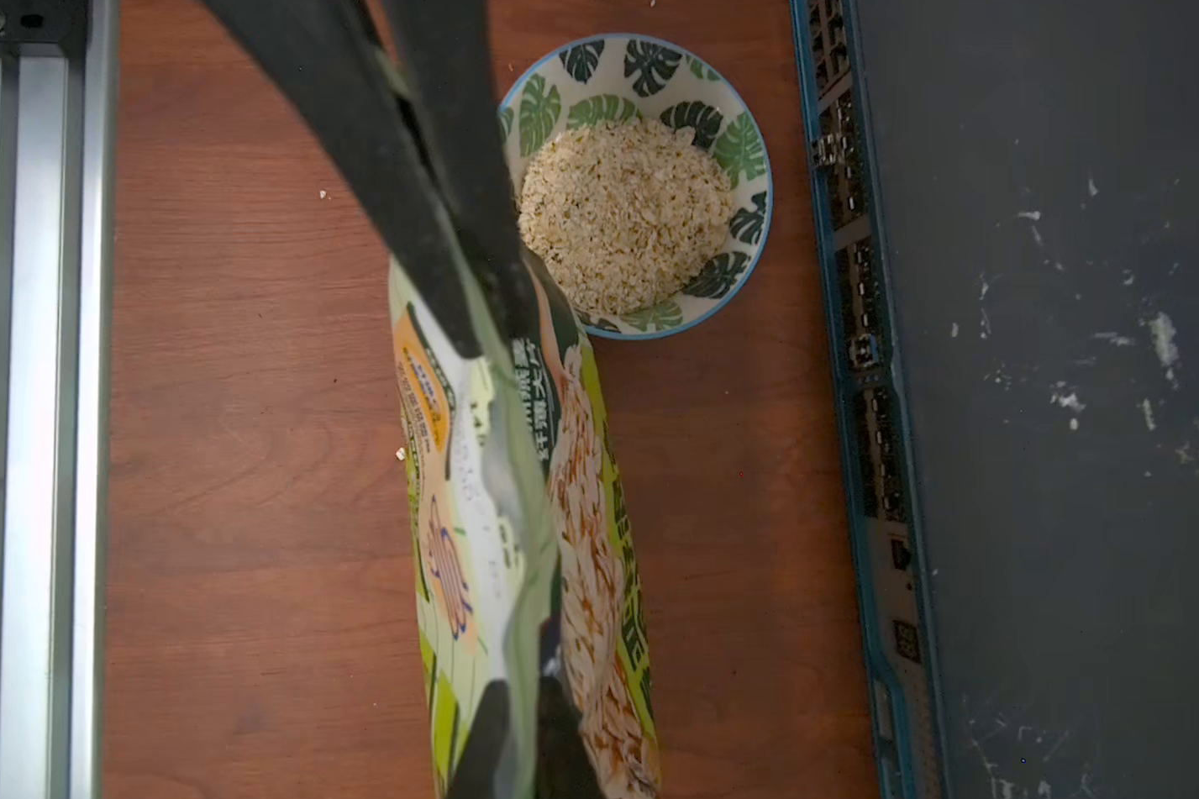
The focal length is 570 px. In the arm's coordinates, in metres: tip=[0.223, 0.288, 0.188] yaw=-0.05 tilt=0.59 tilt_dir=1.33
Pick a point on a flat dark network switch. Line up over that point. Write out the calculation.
Flat dark network switch: at (1101, 420)
Where the gripper would land: (530, 715)
Gap right in the image ≈ 0.279 m
Gap up in the image ≈ 0.058 m
Image right, in the arm's axes = (cos(yaw), sin(yaw)) = (cos(-0.05), sin(-0.05)) = (0.999, -0.050)
Image up, in the arm's axes = (-sin(yaw), cos(yaw)) = (0.050, 0.999)
Move = gap right × image right + gap up × image up = 0.279 × (0.999, -0.050) + 0.058 × (0.050, 0.999) = (0.282, 0.044) m
New position = tip + move = (0.223, 0.288) + (0.282, 0.044) = (0.505, 0.332) m
Distance to move = √(0.282² + 0.044²) = 0.285 m
Lined up to begin with (within 0.02 m)? 0.285 ≥ 0.02, so no
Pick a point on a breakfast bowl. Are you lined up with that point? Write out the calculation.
Breakfast bowl: at (744, 149)
Where the gripper would land: (530, 715)
Gap right in the image ≈ 0.110 m
Gap up in the image ≈ 0.167 m
Image right, in the arm's axes = (cos(yaw), sin(yaw)) = (cos(-0.05), sin(-0.05)) = (0.999, -0.050)
Image up, in the arm's axes = (-sin(yaw), cos(yaw)) = (0.050, 0.999)
Move = gap right × image right + gap up × image up = 0.110 × (0.999, -0.050) + 0.167 × (0.050, 0.999) = (0.118, 0.161) m
New position = tip + move = (0.223, 0.288) + (0.118, 0.161) = (0.341, 0.449) m
Distance to move = √(0.118² + 0.161²) = 0.200 m
Lined up (within 0.02 m)? 0.200 ≥ 0.02, so no
